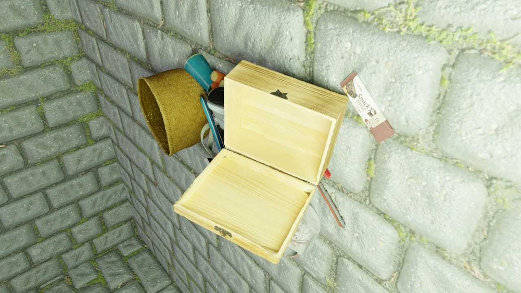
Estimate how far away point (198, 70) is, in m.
1.229
